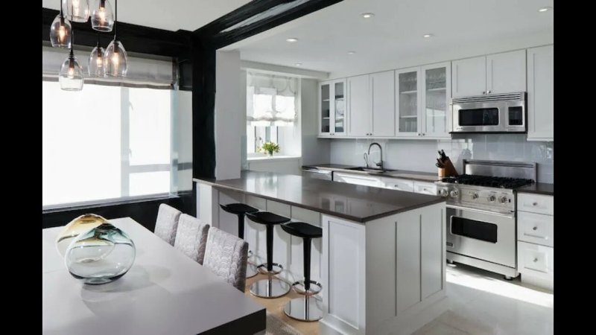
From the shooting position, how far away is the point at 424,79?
4449mm

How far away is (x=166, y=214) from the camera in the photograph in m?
2.65

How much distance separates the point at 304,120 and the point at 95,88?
2.86 metres

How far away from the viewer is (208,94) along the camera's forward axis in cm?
400

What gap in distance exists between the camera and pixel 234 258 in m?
1.77

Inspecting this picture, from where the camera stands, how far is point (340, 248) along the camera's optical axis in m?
2.37

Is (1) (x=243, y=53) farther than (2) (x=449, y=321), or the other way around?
(1) (x=243, y=53)

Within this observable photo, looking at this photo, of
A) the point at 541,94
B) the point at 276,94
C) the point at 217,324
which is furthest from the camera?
the point at 276,94

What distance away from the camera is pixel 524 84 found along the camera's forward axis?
3.62 meters

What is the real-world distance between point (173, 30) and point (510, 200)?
355cm

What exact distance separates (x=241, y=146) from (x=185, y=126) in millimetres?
1018

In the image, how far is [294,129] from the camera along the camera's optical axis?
18.8ft

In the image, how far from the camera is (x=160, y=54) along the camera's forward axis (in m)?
3.89

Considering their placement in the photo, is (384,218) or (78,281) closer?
(78,281)

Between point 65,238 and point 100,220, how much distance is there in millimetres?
191

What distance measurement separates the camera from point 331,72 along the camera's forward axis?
220 inches

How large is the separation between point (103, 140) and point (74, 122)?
300mm

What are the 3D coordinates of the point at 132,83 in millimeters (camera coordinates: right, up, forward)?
(-1654, 836, 3848)

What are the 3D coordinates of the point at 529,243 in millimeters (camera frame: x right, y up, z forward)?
(2012, -658, 3354)

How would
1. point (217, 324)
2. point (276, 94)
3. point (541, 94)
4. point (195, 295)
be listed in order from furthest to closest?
point (276, 94)
point (541, 94)
point (195, 295)
point (217, 324)

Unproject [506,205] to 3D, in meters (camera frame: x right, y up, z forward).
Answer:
(1.87, -0.34, 3.46)

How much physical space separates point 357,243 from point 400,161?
3.09 m

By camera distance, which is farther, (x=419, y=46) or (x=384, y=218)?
(x=419, y=46)
